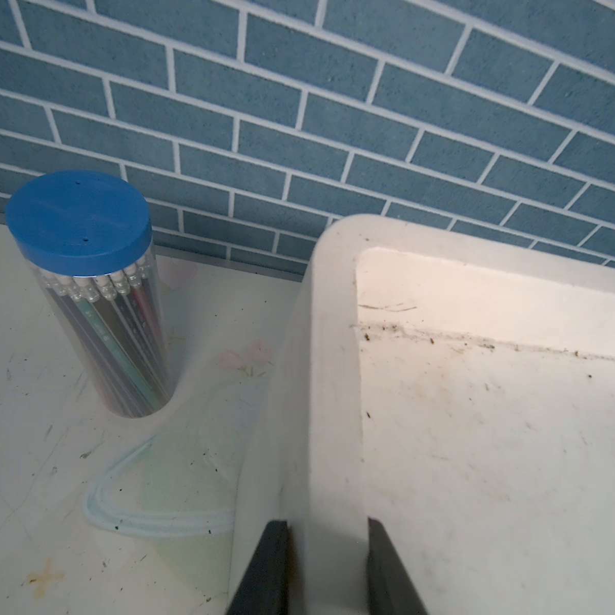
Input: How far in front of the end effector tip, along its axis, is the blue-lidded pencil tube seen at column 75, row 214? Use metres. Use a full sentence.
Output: The axial distance from the jaws to the blue-lidded pencil tube seen at column 75, row 214 is 0.13 metres.
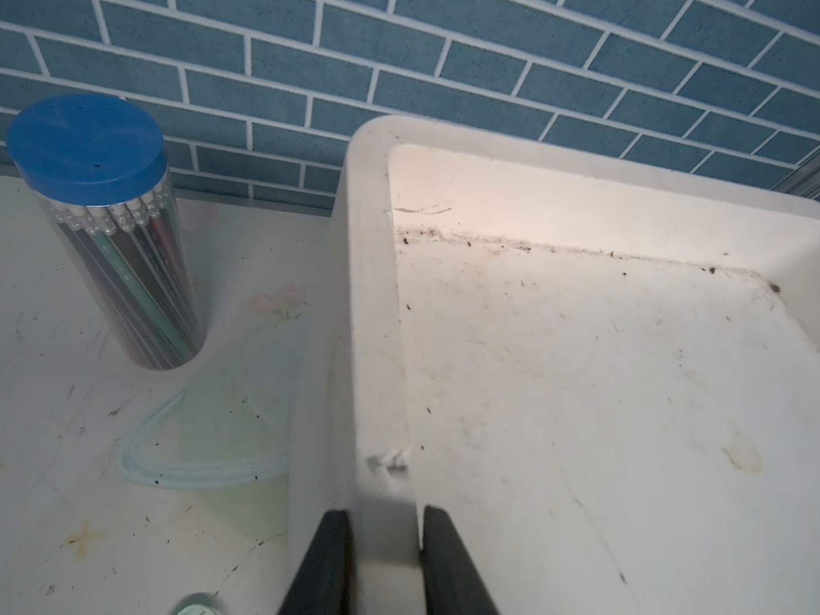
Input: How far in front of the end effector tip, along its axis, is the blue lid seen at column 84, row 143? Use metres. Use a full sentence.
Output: The axial distance from the jaws to the blue lid seen at column 84, row 143 is 0.15 metres.
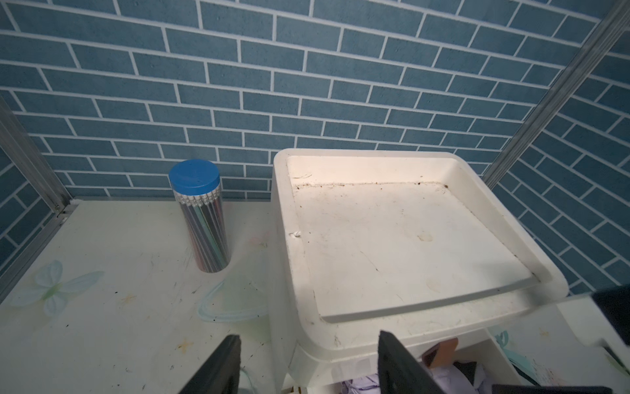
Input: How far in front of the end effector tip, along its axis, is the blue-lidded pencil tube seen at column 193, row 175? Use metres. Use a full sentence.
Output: The axial distance from the jaws to the blue-lidded pencil tube seen at column 193, row 175 is 0.24 metres.
